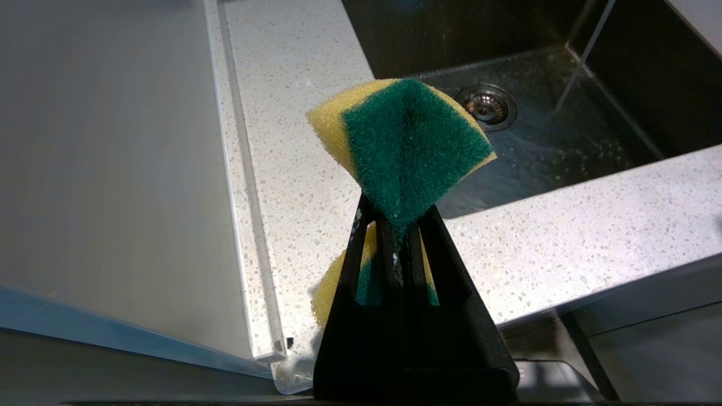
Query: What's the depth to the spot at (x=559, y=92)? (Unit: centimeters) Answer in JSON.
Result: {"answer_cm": 71.7}
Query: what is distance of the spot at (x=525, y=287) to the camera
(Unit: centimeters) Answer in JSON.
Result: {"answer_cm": 30.5}
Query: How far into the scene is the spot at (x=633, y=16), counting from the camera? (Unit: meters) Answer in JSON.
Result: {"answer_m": 0.631}
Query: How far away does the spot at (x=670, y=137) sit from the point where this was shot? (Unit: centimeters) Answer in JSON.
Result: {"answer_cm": 61.1}
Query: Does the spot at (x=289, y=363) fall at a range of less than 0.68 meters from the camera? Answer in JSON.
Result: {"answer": true}
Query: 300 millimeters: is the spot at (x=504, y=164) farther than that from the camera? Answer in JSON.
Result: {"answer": true}
